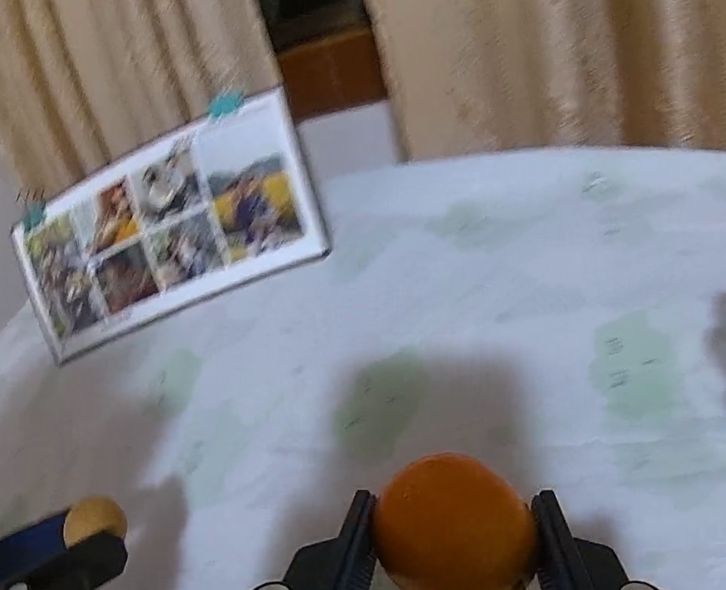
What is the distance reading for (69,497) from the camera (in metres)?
0.244

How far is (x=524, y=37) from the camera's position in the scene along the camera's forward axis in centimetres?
49.9

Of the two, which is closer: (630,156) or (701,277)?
(701,277)

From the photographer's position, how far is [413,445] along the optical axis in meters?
0.199

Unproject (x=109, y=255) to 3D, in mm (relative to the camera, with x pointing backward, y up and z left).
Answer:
(-388, 43, 226)

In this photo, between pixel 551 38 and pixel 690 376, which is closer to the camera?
pixel 690 376

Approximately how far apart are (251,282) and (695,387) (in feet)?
1.072

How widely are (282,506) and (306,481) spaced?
16mm

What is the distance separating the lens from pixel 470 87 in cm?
60.4

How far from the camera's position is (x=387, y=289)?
314 mm

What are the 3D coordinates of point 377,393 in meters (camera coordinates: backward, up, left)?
(-0.234, -0.048, -0.007)

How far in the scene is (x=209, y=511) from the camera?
0.664 ft

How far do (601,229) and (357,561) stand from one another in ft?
0.938

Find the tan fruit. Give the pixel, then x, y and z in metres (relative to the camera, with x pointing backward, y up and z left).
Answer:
[95,519], at (-0.146, -0.075, 0.104)

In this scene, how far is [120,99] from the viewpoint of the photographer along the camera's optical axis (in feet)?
2.217

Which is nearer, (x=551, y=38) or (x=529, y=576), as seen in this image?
(x=529, y=576)

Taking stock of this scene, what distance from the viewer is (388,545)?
0.096 m

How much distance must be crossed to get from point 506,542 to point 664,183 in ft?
1.176
